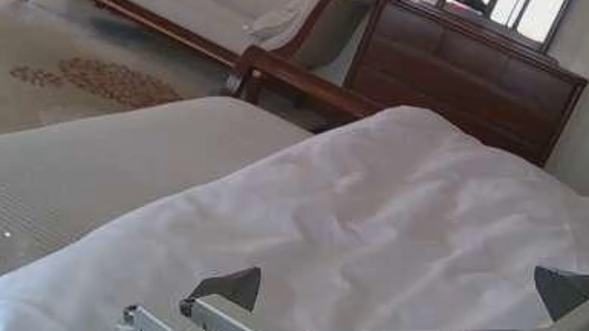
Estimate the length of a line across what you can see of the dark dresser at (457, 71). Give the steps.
Real size ≈ 110.9 cm
Opposite edges: (363, 36), (569, 114)
Size in the image = √((569 − 363)² + (114 − 36)²) = 220 px
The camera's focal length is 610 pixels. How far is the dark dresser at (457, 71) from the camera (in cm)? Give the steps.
Depth = focal length × real size ÷ size in the image = 610 × 110.9 ÷ 220 = 307.5 cm
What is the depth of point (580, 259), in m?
0.98
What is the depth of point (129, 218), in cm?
51.7
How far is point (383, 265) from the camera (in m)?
0.68
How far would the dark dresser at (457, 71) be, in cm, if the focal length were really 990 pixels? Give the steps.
Depth = focal length × real size ÷ size in the image = 990 × 110.9 ÷ 220 = 499.1 cm
